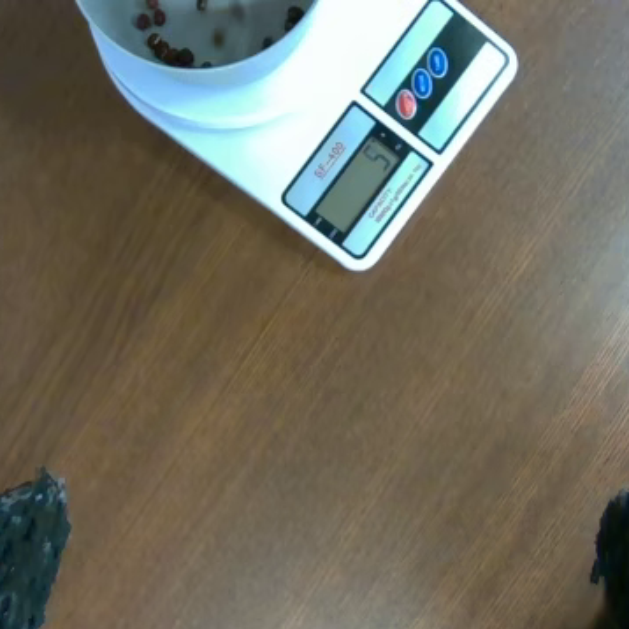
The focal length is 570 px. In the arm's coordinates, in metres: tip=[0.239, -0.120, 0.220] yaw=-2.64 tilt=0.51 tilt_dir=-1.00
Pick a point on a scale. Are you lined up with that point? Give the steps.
Scale: pixel (334, 134)
Spot straight below the gripper: (354, 396)
Gap right in the image ≈ -0.012 m
Gap up in the image ≈ 0.142 m
Image right, in the arm's axes = (cos(yaw), sin(yaw)) = (cos(-2.64), sin(-2.64)) = (-0.877, -0.481)
Image up, in the arm's axes = (-sin(yaw), cos(yaw)) = (0.481, -0.877)
Move = gap right · image right + gap up · image up = -0.012 · (-0.877, -0.481) + 0.142 · (0.481, -0.877) = (0.079, -0.119) m
New position = tip + move = (0.239, -0.120) + (0.079, -0.119) = (0.318, -0.239) m
Distance to move = √(0.079² + (-0.119)²) = 0.143 m
Lined up (within 0.02 m)? 0.143 ≥ 0.02, so no
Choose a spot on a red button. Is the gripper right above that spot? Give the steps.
Red button: pixel (404, 99)
Spot straight below the gripper: (354, 396)
Gap right in the image ≈ 0.027 m
Gap up in the image ≈ 0.163 m
Image right, in the arm's axes = (cos(yaw), sin(yaw)) = (cos(-2.64), sin(-2.64)) = (-0.877, -0.481)
Image up, in the arm's axes = (-sin(yaw), cos(yaw)) = (0.481, -0.877)
Move = gap right · image right + gap up · image up = 0.027 · (-0.877, -0.481) + 0.163 · (0.481, -0.877) = (0.055, -0.156) m
New position = tip + move = (0.239, -0.120) + (0.055, -0.156) = (0.294, -0.276) m
Distance to move = √(0.055² + (-0.156)²) = 0.165 m
Lined up (within 0.02 m)? 0.165 ≥ 0.02, so no
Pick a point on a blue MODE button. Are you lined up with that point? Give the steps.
Blue MODE button: pixel (436, 58)
Spot straight below the gripper: (354, 396)
Gap right in the image ≈ 0.044 m
Gap up in the image ≈ 0.186 m
Image right, in the arm's axes = (cos(yaw), sin(yaw)) = (cos(-2.64), sin(-2.64)) = (-0.877, -0.481)
Image up, in the arm's axes = (-sin(yaw), cos(yaw)) = (0.481, -0.877)
Move = gap right · image right + gap up · image up = 0.044 · (-0.877, -0.481) + 0.186 · (0.481, -0.877) = (0.051, -0.184) m
New position = tip + move = (0.239, -0.120) + (0.051, -0.184) = (0.290, -0.304) m
Distance to move = √(0.051² + (-0.184)²) = 0.191 m
Lined up (within 0.02 m)? 0.191 ≥ 0.02, so no
